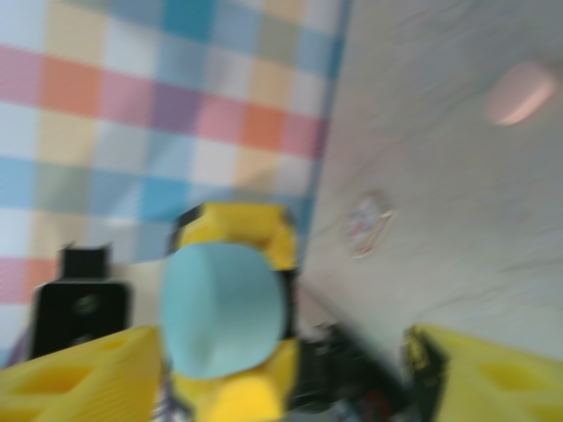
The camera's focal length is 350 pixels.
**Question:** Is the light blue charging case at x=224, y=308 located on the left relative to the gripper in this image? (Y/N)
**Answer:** Y

